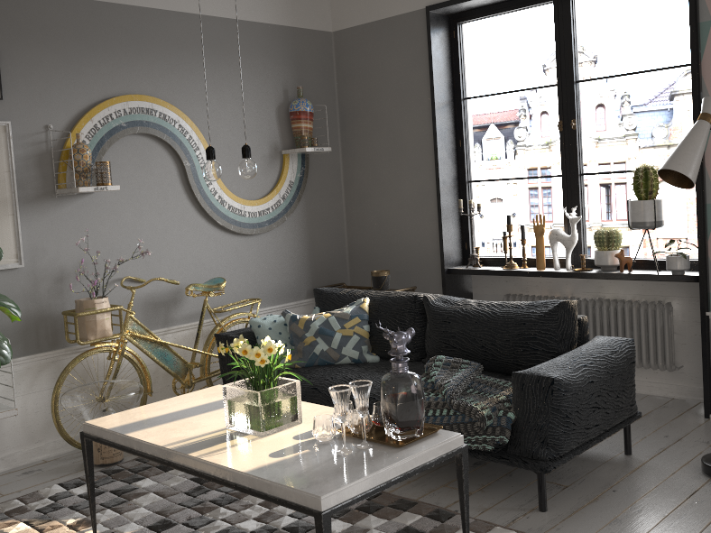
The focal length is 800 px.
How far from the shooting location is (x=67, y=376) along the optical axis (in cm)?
465

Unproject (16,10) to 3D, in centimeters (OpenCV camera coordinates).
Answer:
(-188, -142, 437)

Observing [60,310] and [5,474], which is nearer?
[5,474]

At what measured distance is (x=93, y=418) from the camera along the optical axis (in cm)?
420

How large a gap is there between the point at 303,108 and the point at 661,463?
333 cm

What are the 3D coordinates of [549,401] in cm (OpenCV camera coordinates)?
(80, 56, 333)

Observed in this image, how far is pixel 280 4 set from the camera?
227 inches

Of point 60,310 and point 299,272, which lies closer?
point 60,310

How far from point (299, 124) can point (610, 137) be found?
1338 inches

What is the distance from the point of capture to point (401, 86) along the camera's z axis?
573 centimetres

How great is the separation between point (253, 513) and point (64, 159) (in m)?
2.33

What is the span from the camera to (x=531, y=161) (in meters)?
40.0

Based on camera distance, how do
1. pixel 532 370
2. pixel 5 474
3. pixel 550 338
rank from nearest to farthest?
1. pixel 532 370
2. pixel 550 338
3. pixel 5 474

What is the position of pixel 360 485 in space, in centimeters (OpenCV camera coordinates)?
(2, 68, 249)

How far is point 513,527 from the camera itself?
3271 millimetres

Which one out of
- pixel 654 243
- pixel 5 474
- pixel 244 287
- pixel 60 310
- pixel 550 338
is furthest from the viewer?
pixel 654 243

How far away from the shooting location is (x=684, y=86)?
34.4m

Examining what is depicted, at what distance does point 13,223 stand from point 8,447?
1.23 metres

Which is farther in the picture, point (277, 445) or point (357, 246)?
point (357, 246)

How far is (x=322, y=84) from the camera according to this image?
608 cm

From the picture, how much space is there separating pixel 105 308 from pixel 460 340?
78.4 inches

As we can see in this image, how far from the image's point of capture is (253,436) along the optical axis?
2996 millimetres

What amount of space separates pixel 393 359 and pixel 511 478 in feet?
4.18
